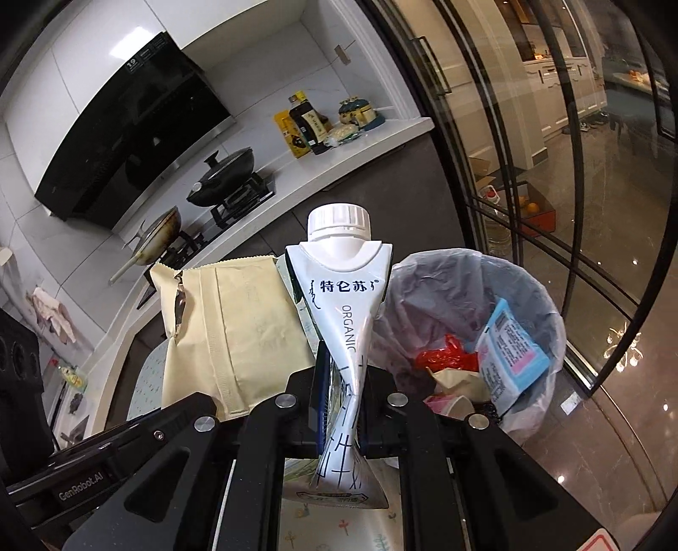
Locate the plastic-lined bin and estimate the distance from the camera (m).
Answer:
[538,296], 0.223 m

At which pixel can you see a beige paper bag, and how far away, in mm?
(229, 331), 138 mm

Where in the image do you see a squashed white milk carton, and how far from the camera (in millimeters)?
(343, 313), 86 millimeters

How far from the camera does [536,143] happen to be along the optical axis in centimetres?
40.3

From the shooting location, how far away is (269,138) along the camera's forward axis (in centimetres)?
107.9

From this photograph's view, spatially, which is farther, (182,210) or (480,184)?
(182,210)

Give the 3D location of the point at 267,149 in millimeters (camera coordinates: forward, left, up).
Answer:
(1107, 354, 650)

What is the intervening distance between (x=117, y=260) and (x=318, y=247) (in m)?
1.472

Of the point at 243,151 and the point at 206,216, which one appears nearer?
the point at 243,151

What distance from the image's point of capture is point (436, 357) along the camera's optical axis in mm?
377

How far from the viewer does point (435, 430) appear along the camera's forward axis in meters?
0.064

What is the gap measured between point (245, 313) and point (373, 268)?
8.7cm

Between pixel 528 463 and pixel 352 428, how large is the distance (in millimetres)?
53

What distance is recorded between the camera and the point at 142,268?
3.883 ft

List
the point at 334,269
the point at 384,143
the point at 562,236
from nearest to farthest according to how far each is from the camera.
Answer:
the point at 334,269 < the point at 562,236 < the point at 384,143

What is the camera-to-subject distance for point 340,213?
0.341 feet

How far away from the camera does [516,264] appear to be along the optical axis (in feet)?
2.547

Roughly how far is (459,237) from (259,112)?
3.453ft

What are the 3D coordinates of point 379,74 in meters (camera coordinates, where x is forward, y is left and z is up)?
(0.661, -0.126, 0.698)

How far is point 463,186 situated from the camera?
82.8cm
